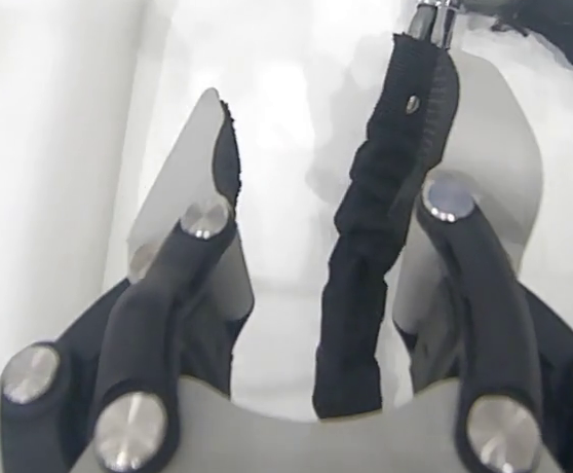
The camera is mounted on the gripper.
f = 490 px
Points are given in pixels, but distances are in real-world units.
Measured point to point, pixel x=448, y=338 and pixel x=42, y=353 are 59 mm apart.
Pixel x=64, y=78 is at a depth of 150 mm.
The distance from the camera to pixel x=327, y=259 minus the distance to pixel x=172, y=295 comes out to 119 mm.
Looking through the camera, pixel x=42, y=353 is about 81 mm away.
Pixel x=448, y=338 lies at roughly 73 mm from the camera.
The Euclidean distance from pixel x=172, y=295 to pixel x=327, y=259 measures 123 mm.
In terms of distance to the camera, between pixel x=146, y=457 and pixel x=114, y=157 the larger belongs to pixel x=114, y=157.
